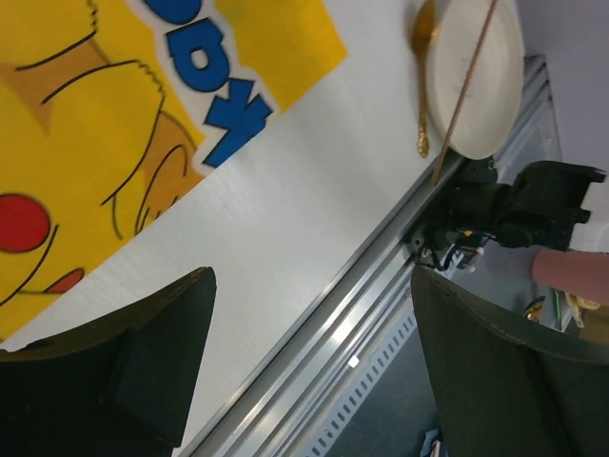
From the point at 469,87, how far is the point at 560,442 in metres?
0.485

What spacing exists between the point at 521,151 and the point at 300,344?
467mm

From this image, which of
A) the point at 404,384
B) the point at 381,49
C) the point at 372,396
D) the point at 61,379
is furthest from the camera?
the point at 404,384

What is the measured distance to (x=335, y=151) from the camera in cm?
34.8

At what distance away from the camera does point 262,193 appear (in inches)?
12.08

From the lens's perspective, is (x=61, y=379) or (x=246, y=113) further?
(x=246, y=113)

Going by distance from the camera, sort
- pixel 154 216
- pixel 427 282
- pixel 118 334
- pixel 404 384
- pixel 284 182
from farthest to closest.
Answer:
pixel 404 384 → pixel 284 182 → pixel 154 216 → pixel 427 282 → pixel 118 334

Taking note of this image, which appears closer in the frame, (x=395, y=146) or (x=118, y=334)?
(x=118, y=334)

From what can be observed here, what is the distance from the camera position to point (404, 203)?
0.425 metres

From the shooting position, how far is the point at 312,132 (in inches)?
12.89

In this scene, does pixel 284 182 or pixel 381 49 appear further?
pixel 381 49

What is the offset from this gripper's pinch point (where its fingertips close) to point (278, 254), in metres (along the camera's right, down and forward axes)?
(-0.028, 0.003, 0.178)

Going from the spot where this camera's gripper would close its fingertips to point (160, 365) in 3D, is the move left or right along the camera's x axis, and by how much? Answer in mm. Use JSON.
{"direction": "left", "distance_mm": 40}

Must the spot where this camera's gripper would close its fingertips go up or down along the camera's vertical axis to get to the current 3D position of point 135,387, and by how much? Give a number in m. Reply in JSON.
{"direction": "down", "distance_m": 0.017}

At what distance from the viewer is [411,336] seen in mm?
465

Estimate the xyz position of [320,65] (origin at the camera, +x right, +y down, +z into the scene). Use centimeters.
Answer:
(0.9, -14.1, 31.9)

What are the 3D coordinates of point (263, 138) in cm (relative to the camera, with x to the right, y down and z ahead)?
(-3.7, -7.3, 29.8)

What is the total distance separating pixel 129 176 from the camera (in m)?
0.242

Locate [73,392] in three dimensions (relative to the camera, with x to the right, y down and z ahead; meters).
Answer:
(-0.040, 0.028, 0.063)

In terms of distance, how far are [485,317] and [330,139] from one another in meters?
0.273

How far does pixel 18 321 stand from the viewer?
21.9 cm

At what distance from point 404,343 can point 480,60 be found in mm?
372

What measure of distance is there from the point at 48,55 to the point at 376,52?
271 mm

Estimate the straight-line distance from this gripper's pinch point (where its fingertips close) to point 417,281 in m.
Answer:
0.041

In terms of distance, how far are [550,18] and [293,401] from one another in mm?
637

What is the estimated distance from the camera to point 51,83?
20.8cm

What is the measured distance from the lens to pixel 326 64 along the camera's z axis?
1.060 feet
